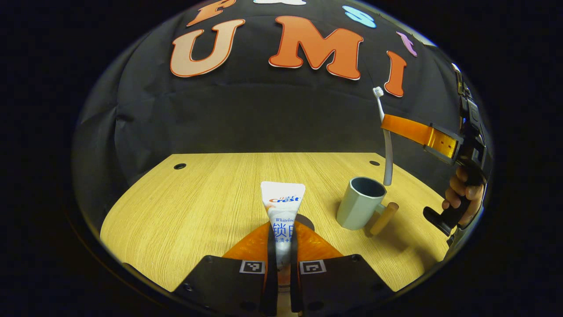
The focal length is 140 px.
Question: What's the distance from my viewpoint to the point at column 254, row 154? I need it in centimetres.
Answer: 54.7

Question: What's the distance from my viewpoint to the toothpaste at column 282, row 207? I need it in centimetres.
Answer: 12.0

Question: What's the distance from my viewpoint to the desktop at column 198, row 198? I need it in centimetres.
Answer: 27.8

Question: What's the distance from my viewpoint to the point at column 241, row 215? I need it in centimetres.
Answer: 25.0

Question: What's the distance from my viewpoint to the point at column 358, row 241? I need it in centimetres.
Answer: 19.0

